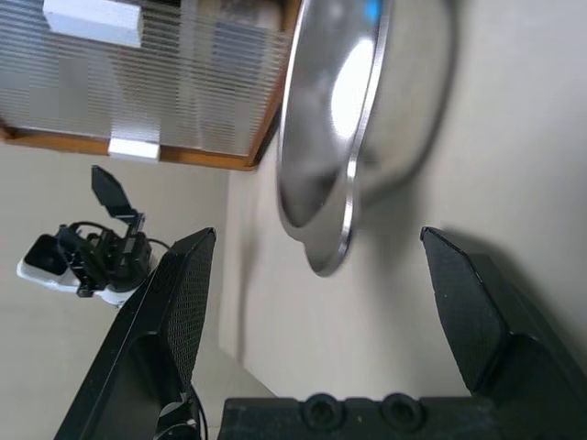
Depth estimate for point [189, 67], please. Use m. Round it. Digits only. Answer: 0.32
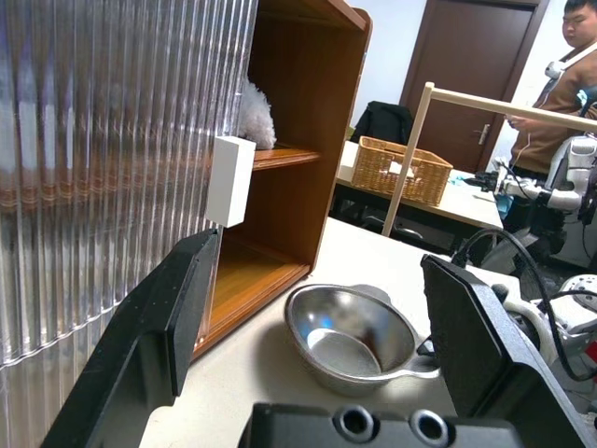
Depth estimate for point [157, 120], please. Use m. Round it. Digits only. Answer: 0.19
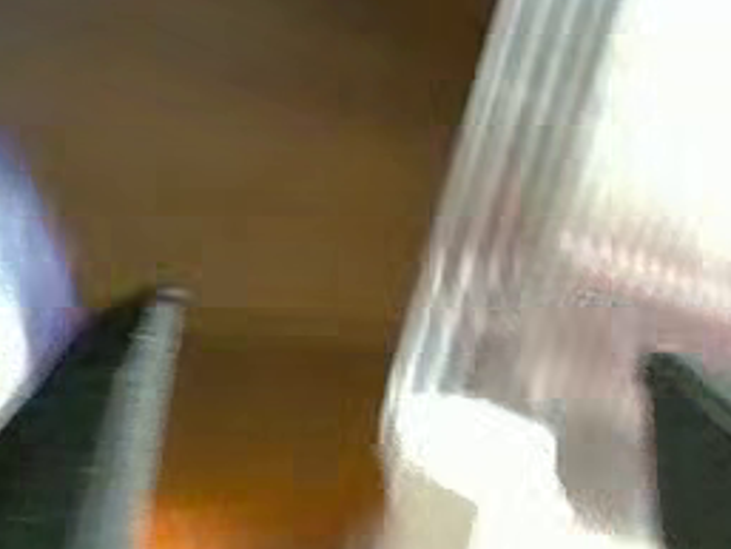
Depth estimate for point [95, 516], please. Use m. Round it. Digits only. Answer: 0.08
